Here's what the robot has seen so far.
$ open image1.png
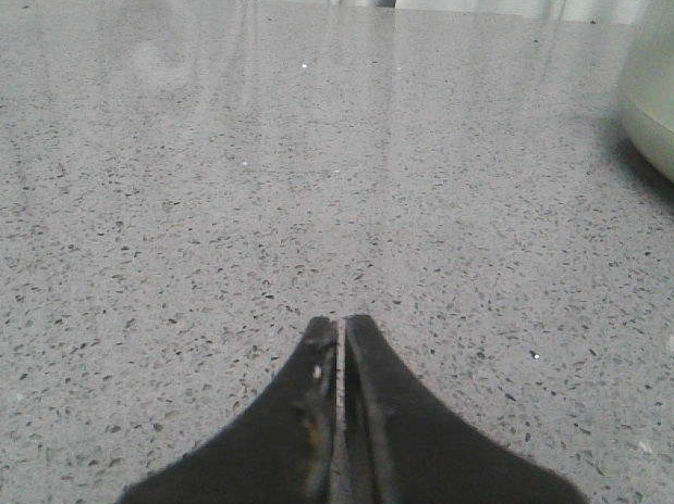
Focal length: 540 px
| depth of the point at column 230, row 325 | 7 inches. |
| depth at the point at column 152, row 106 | 13 inches. |
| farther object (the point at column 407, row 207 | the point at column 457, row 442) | The point at column 407, row 207. |
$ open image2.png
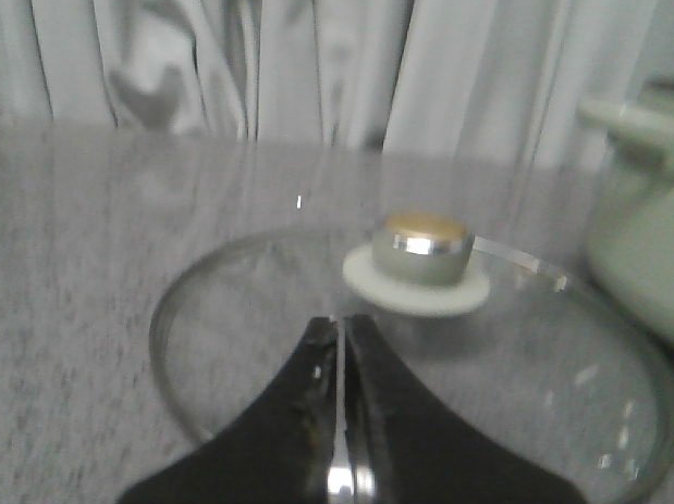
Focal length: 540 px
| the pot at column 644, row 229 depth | 10 inches. |
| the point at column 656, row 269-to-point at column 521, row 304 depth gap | 3 inches. |
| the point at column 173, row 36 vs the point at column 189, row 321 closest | The point at column 189, row 321. |
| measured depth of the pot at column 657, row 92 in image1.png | 10 inches. |
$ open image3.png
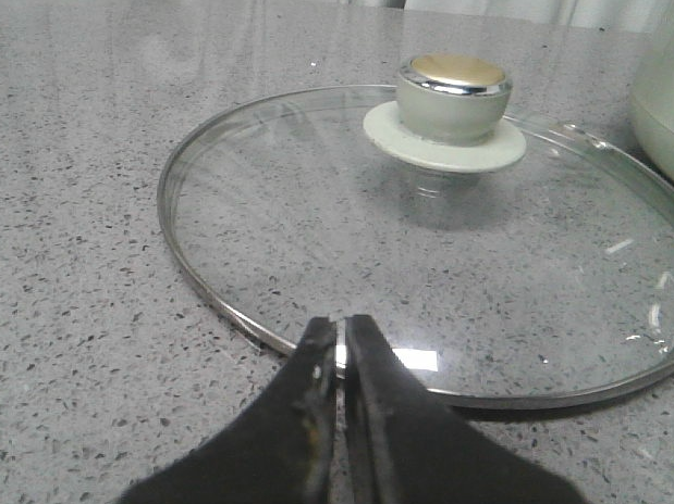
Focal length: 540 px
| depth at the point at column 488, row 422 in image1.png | 6 inches. |
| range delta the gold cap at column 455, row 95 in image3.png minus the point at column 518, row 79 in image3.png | -8 inches. |
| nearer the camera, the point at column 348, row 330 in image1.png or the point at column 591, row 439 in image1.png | The point at column 348, row 330 in image1.png. |
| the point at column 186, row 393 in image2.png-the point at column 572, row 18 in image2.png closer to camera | The point at column 186, row 393 in image2.png. |
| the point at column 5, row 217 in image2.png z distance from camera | 14 inches. |
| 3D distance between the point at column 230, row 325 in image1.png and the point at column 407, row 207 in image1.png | 4 inches. |
